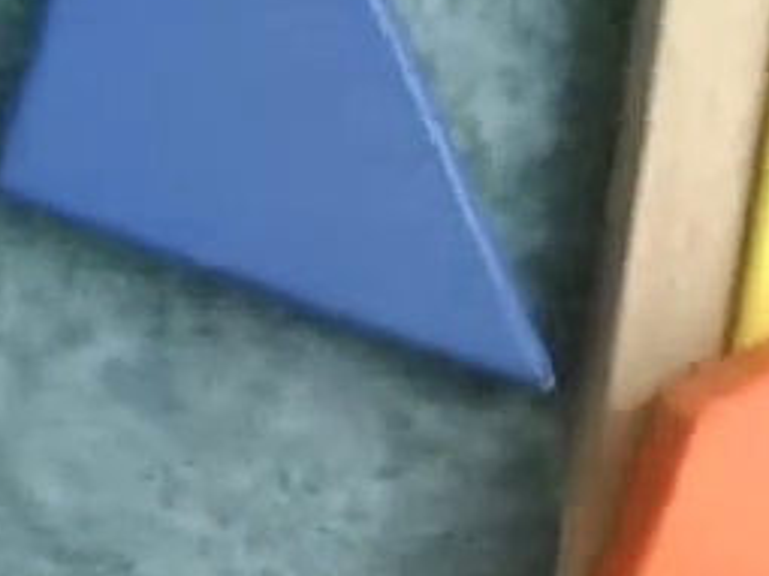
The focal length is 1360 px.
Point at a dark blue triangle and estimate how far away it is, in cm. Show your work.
Pixel: (227, 110)
Opposite edges: (5, 187), (391, 15)
Size in the image = √((391 − 5)² + (187 − 15)²) = 423 px
Real size ≈ 3.2 cm
Distance from the camera = focal length × real size ÷ size in the image = 1360 × 3.2 ÷ 423 = 10.3 cm
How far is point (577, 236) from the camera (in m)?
0.12
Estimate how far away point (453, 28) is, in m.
0.11
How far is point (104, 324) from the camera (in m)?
0.12
